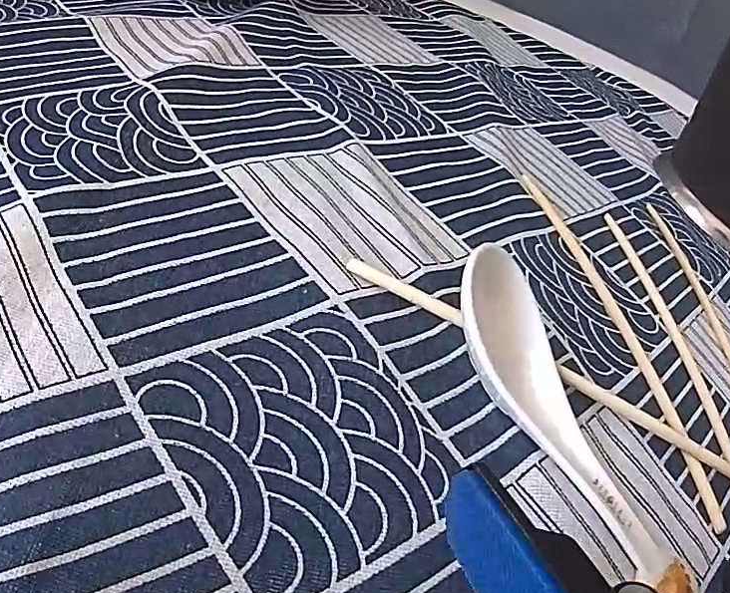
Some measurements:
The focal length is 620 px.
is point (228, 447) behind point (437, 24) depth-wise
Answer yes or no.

No.

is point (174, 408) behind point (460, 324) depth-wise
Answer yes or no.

No.

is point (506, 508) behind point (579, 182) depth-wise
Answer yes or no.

No.

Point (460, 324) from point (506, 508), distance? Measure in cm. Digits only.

10.9

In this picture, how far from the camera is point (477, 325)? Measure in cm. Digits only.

17.5

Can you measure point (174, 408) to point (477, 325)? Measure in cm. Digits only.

8.7

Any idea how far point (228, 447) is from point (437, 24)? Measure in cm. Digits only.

41.7

